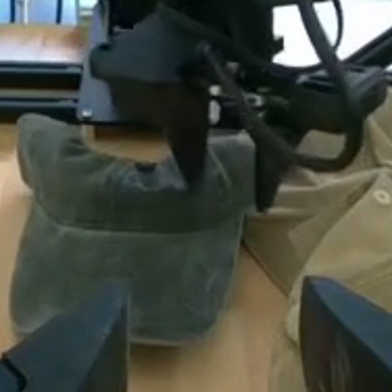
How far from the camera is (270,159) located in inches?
15.71

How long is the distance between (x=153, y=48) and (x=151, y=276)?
15.2cm

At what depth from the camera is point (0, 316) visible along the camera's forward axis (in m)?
0.459

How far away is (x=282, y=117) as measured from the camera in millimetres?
375

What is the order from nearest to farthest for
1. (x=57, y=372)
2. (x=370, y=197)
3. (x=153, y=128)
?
1. (x=57, y=372)
2. (x=370, y=197)
3. (x=153, y=128)

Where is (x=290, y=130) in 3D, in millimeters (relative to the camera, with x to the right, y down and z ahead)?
(51, -36, 373)

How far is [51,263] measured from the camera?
44.7 centimetres

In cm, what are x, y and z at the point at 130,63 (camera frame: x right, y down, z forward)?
(-3.5, -7.0, 35.3)

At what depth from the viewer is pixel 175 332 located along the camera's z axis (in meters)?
0.417

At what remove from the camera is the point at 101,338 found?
0.080 m

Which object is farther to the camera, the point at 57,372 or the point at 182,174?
the point at 182,174

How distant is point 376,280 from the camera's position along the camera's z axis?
0.308 meters

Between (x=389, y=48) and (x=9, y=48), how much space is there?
1.219 ft

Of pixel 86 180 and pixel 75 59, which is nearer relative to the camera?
pixel 86 180

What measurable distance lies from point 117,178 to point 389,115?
22.4 cm

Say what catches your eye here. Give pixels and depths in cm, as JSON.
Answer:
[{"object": "tan hat", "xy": [384, 232], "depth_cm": 31.7}, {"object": "grey-blue hat", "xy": [126, 238], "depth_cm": 44.9}]

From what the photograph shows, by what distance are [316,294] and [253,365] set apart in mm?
361

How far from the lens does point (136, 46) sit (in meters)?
0.360
